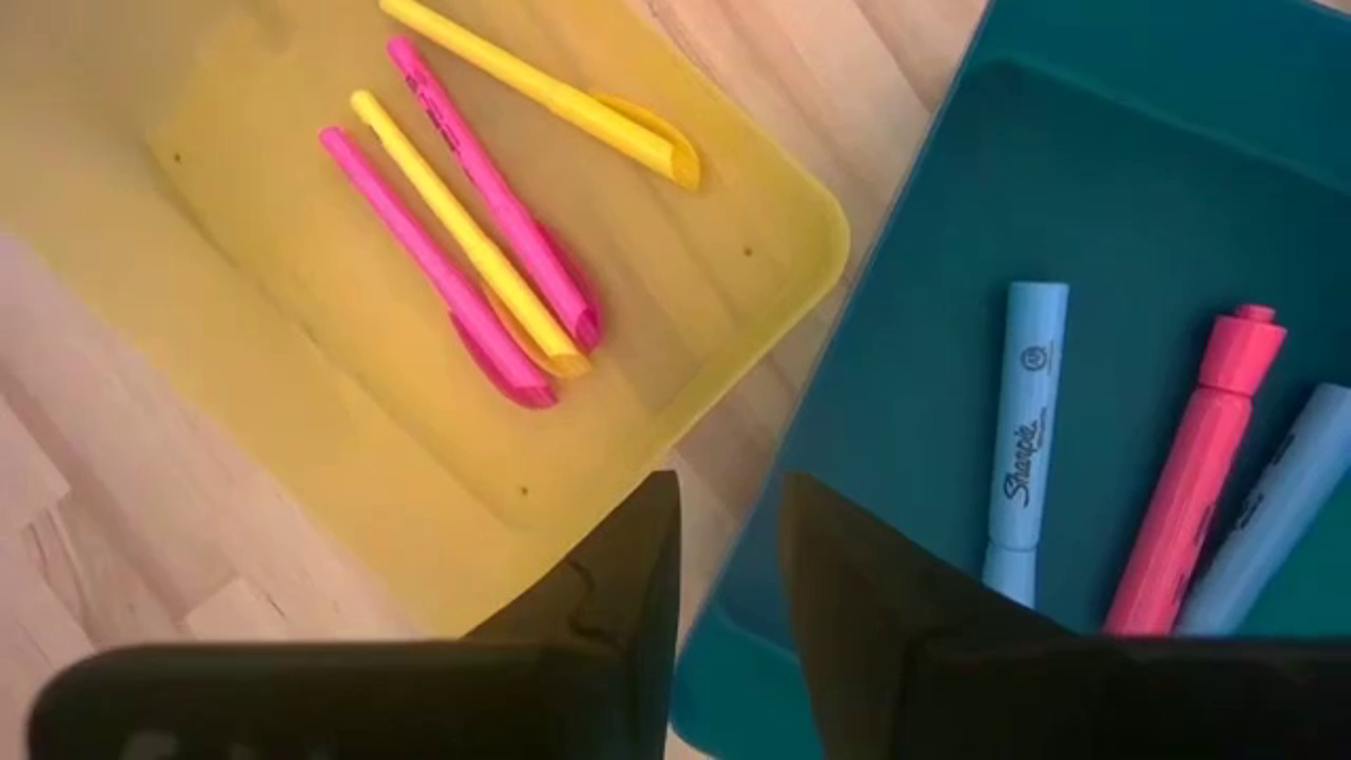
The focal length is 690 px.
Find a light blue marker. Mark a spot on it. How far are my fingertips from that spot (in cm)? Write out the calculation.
Where the fingertips would meet: at (736, 500), depth ≈ 10.9 cm
Light blue marker: at (1029, 431), depth ≈ 23.3 cm
Ahead = object depth - fingertip depth = 23.3 - 10.9 = 12.4 cm
Right of the fingertips ≈ 11.3 cm
Down from the fingertips ≈ -0.2 cm
Straight-line distance = √(ahead² + right² + down²) = √(12.4² + 11.3² + (-0.2)²) = 16.8 cm
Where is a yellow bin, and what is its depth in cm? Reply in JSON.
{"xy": [792, 254], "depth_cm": 25.2}
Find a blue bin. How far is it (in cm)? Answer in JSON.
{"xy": [929, 277], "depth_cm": 24.6}
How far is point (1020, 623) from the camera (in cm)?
6.1
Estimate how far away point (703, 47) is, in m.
0.247
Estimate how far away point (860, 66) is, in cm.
24.1
